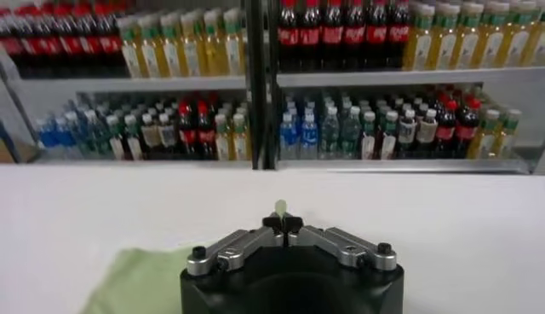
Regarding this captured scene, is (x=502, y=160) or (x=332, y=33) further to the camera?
(x=502, y=160)

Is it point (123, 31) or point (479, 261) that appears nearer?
point (479, 261)

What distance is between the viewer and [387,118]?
1.02m

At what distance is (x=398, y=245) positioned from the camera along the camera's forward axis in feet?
0.72

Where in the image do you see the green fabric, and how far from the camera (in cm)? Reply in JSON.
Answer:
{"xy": [280, 206], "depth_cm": 26.0}

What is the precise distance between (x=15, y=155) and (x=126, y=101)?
1.501 feet

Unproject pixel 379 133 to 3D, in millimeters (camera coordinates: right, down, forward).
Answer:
(389, -101, 1057)

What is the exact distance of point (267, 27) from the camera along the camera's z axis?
847mm

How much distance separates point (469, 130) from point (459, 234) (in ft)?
3.19

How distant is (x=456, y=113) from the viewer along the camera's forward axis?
3.320 ft

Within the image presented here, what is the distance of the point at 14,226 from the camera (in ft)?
0.82

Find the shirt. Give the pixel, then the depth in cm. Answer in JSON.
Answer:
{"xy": [137, 277], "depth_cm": 20.0}

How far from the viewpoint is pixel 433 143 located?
1.06 metres

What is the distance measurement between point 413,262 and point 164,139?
1.07 metres

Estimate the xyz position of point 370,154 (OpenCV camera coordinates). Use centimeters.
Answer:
(36.0, -2.5, 107.8)

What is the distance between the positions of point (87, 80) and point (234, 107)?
0.54 m

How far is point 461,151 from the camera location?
1.06 meters

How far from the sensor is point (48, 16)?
3.140ft
